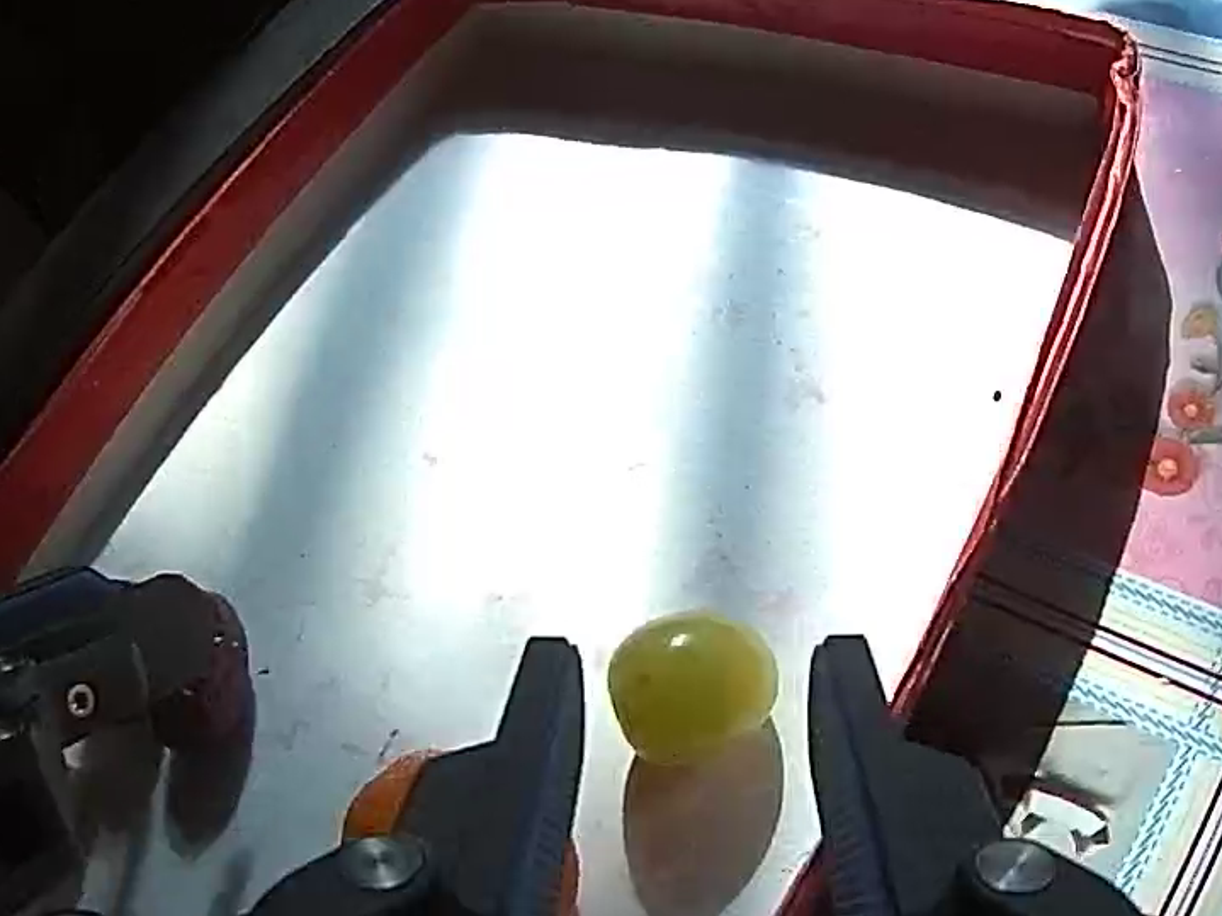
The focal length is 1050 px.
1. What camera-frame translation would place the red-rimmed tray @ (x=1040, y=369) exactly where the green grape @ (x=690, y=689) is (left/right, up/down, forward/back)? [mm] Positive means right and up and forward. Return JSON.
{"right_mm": -54, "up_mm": -48, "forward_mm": -3}
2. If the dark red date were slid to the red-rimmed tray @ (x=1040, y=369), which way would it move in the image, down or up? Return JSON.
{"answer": "up"}
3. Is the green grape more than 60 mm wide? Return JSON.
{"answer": false}
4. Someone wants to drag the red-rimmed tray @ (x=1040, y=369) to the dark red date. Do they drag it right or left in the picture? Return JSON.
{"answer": "left"}
